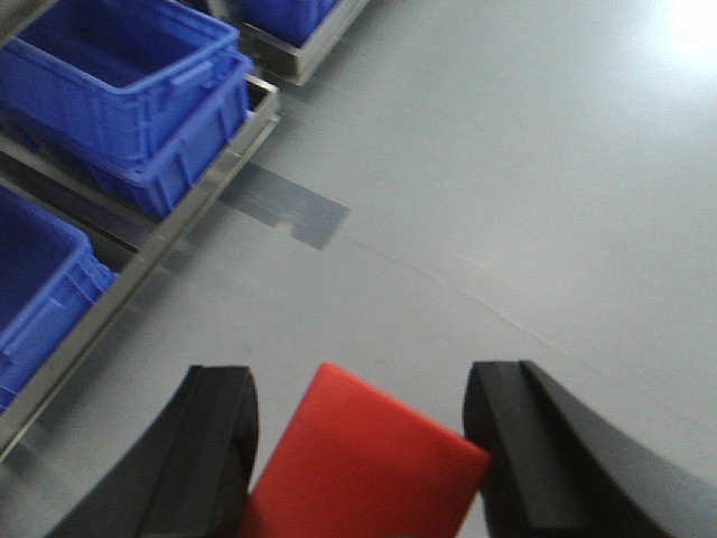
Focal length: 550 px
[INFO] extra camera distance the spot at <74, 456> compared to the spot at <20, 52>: 7 inches
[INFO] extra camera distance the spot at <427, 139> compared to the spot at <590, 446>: 54 inches
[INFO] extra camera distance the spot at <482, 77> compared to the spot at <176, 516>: 58 inches
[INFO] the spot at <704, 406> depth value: 41 inches
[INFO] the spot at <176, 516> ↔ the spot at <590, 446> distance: 3 inches
